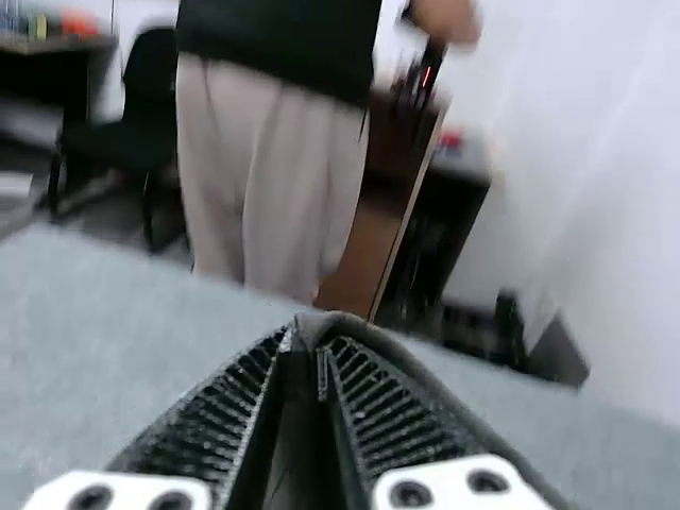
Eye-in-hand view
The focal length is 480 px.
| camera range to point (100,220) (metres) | 2.116 |
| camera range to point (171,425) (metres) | 0.089 |
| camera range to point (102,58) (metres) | 2.193 |
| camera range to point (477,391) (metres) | 0.655 |
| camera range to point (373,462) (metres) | 0.083 |
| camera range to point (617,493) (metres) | 0.536 |
